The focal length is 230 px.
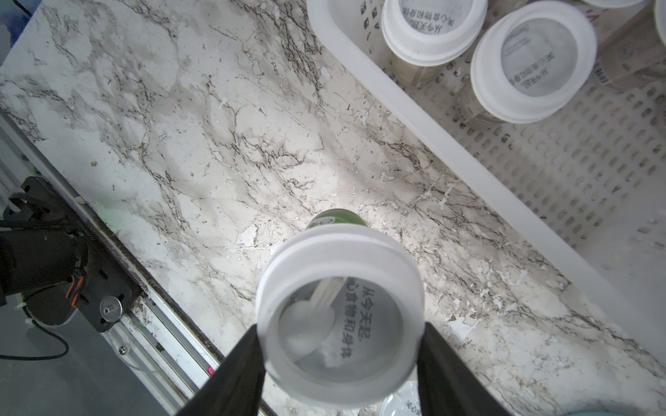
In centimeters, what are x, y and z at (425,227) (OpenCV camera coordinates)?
(9.6, 2.1, 24.8)

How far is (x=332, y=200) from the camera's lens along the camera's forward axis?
259 mm

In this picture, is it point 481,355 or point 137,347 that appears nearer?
point 481,355

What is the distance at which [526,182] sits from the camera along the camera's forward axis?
0.231m

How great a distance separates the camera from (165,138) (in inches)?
11.17

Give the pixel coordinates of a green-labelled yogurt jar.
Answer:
(339,309)

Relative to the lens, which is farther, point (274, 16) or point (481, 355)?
point (274, 16)

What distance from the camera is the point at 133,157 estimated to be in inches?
11.41

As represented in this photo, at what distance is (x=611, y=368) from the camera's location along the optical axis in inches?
8.96

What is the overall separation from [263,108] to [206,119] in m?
0.072

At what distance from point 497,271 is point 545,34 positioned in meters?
0.191

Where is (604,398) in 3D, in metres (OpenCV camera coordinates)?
(0.265, 0.176, 0.229)

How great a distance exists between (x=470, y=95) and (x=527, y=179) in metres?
0.105

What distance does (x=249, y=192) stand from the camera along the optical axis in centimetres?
27.1

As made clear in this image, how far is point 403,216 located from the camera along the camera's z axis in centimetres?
25.0

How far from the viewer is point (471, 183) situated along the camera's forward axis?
14.2 cm

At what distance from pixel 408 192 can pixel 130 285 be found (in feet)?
1.124
